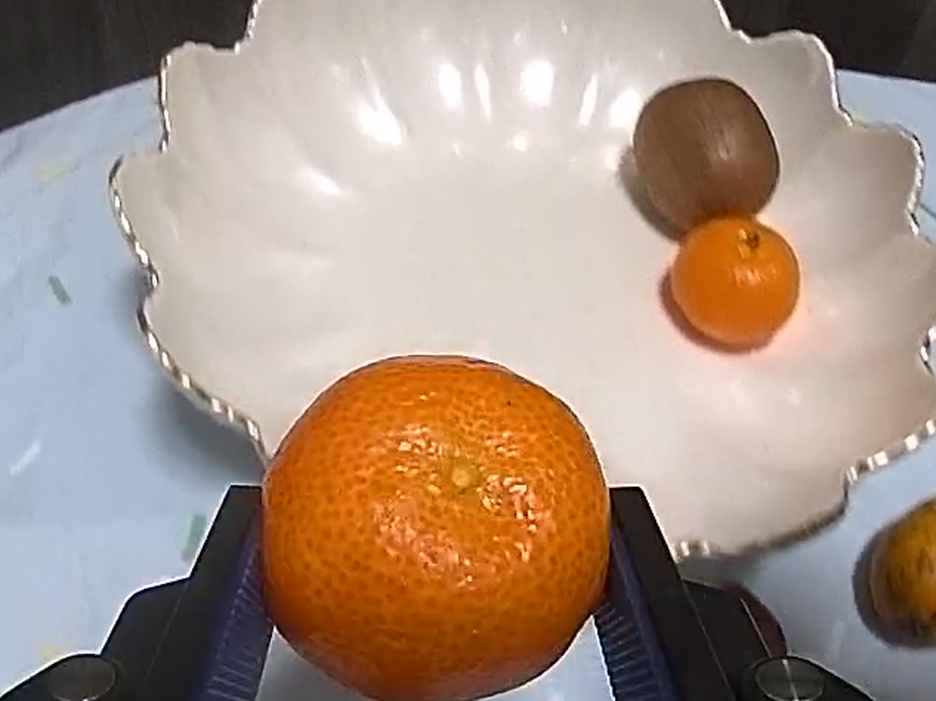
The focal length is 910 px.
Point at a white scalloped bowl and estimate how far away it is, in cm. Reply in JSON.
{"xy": [386, 222], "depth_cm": 35.2}
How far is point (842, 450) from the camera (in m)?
0.253
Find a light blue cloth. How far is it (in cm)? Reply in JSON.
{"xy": [2, 459], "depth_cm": 26.9}
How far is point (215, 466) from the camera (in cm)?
27.9
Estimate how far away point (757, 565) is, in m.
0.272
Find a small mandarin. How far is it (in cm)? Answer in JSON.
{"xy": [734, 281], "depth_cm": 30.2}
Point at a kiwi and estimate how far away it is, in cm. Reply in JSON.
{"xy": [707, 151], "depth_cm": 32.6}
